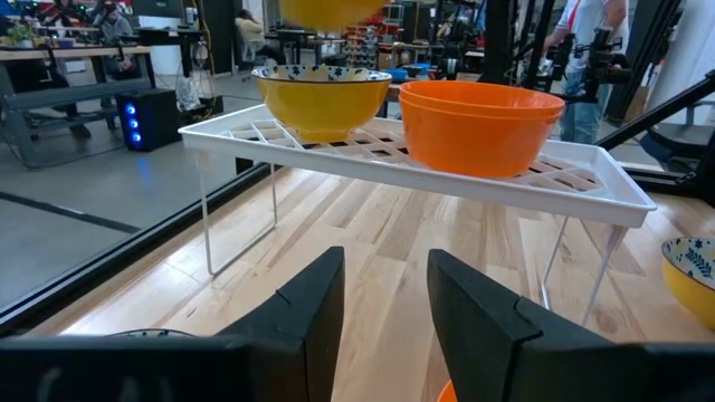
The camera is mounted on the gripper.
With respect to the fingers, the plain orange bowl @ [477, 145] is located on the right.
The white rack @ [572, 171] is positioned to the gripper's right.
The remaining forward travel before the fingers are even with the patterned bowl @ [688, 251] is 25 centimeters.
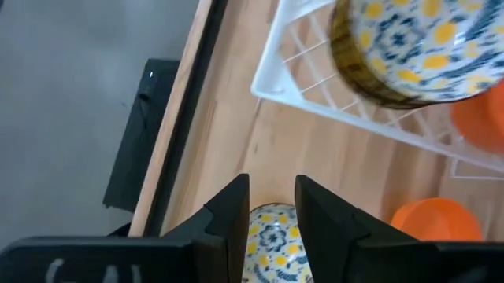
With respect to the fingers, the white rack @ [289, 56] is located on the right.
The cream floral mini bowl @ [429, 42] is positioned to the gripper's right.
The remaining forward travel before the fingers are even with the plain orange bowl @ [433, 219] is 23 centimeters.
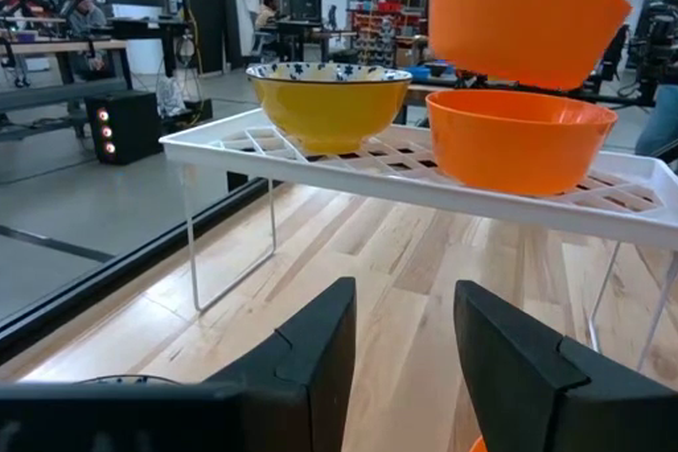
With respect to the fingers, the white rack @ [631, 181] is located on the right.
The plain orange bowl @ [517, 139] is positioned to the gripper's right.
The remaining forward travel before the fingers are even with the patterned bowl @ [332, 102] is 19 centimeters.
